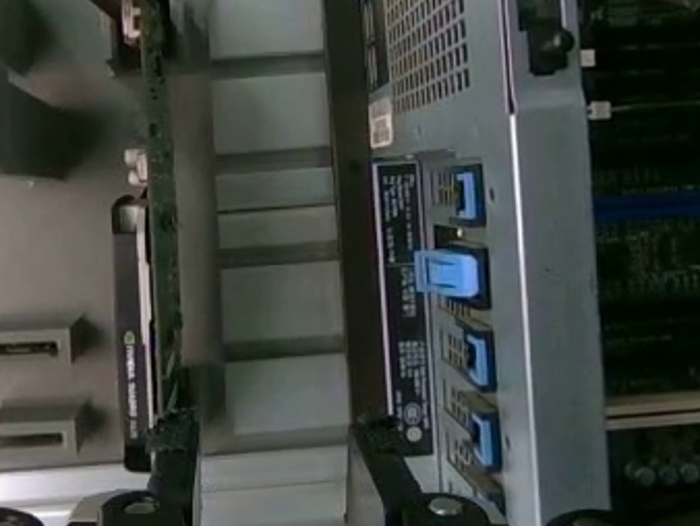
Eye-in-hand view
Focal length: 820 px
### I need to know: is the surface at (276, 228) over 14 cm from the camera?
yes

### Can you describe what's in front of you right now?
I'm looking into an open computer case, with a green circuit board card standing on the left, a grey metal panel with blue latches on the right, and my black gripper fingers at the bottom.

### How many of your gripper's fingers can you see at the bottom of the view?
Two fingers.

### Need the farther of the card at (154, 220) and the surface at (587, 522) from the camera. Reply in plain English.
The card at (154, 220) is the farther one.

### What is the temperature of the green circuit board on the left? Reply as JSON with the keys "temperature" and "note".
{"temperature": null, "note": "I can't tell how warm the board is from a photo."}

